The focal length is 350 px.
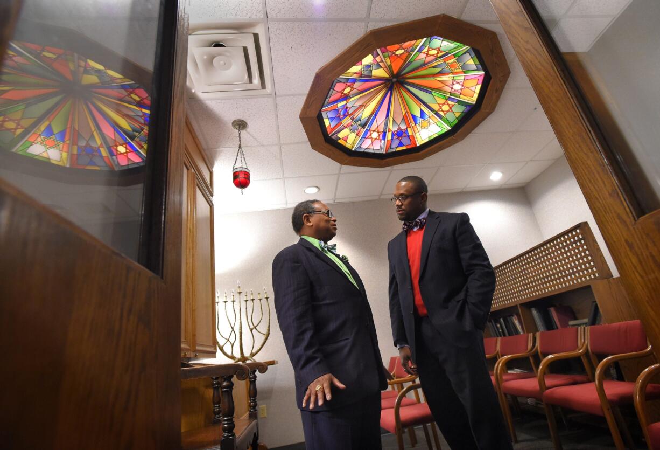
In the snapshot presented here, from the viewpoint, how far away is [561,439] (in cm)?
259

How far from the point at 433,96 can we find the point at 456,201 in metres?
2.20

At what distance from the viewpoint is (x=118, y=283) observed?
1.27ft

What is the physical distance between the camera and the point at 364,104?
3350mm

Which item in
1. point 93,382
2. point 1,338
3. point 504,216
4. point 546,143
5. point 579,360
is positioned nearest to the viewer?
point 1,338

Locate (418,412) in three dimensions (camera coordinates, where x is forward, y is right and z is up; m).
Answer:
(2.26, 0.56, -1.20)

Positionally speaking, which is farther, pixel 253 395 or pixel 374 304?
pixel 374 304

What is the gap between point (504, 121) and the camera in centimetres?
365

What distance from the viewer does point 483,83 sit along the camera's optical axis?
10.3 ft

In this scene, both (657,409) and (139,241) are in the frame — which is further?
(657,409)

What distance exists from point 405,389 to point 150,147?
2183 mm

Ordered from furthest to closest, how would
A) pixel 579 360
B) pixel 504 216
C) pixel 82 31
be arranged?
pixel 504 216
pixel 579 360
pixel 82 31

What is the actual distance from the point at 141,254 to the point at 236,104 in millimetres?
2643

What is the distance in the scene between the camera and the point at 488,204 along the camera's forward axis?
17.1ft

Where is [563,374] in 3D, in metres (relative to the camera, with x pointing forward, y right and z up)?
(3.27, 2.16, -1.38)

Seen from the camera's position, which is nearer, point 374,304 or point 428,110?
point 428,110

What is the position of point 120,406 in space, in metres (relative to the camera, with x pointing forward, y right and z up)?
(0.36, -0.22, -0.19)

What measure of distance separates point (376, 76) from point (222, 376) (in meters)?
2.59

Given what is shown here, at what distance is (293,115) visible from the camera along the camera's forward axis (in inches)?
123

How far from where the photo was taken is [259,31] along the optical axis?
2309 mm

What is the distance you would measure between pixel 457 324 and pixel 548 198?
4285mm

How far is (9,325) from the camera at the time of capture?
239 mm

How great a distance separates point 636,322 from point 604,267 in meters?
0.94
